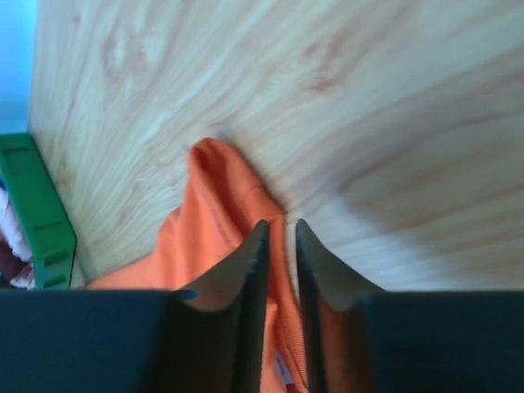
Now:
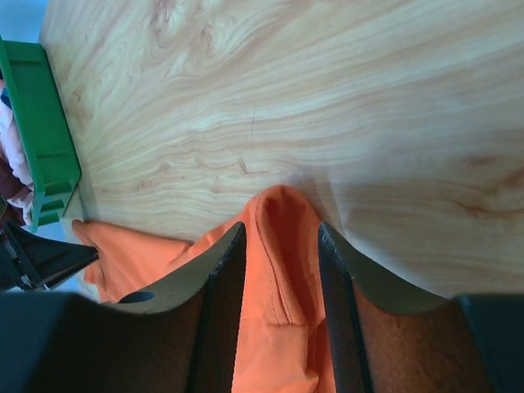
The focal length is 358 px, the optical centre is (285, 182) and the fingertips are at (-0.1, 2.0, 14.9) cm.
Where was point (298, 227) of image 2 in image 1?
[227, 168]
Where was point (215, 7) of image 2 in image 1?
[142, 30]
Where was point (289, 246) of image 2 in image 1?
[222, 183]
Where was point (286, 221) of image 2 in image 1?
[215, 164]
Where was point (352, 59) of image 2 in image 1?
[227, 19]
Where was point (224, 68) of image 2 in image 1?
[157, 73]
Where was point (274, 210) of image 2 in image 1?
[205, 158]
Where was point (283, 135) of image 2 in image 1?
[205, 104]
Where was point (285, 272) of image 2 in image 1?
[221, 204]
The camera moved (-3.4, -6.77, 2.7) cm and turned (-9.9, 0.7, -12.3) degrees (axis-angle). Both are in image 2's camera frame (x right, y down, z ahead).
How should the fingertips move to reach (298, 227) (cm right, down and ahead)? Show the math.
Same point in image 1: (227, 168)
Lens distortion: small
Corrected for the turn = (227, 168) rotated by (9.9, -0.7, 12.3) degrees = (232, 92)
Parallax in y = 92 − 227 = -135 px
Pixels from centre = 92 − 182 = -90 px
Depth = (focal length × move down − pixels from centre × move ahead) / parallax = (358 × (-6.77) − (-90) × 2.7) / (-135) = (-2423.66 − (-243)) / (-135) = -2180.66 / (-135) = 16.2 cm
Right of the camera = (x − centre x) × depth / focal length = (298 − 285) × 16.2 / 358 = 0.6 cm
Down from the camera = (y − centre y) × depth / focal length = (227 − 182) × 16.2 / 358 = 2.0 cm
From the fingertips = (right, down, depth) − fingertips = (0.6, 2.0, 16.2) − (-0.1, 2.0, 14.9) = (0.7, 0.0, 1.3) cm
If I closed now, would that point be between the fingertips? maybe
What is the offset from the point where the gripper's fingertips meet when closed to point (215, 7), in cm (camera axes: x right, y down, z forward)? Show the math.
Same point in image 1: (142, 30)
Lens distortion: small
Corrected for the turn = (142, 30) rotated by (9.9, -0.7, 12.3) degrees = (168, -82)
Parallax in y = -82 − 7 = -89 px
Pixels from centre = -82 − 182 = -264 px
Depth = (focal length × move down − pixels from centre × move ahead) / parallax = (358 × (-6.77) − (-264) × 2.7) / (-89) = (-2423.66 − (-712.8)) / (-89) = -1710.86 / (-89) = 19.2 cm
Right of the camera = (x − centre x) × depth / focal length = (215 − 285) × 19.2 / 358 = -3.8 cm
Down from the camera = (y − centre y) × depth / focal length = (7 − 182) × 19.2 / 358 = -9.4 cm
From the fingertips = (right, down, depth) − fingertips = (-3.8, -9.4, 19.2) − (-0.1, 2.0, 14.9) = (-3.7, -11.4, 4.3) cm
If I closed now, would that point be between the fingertips? no
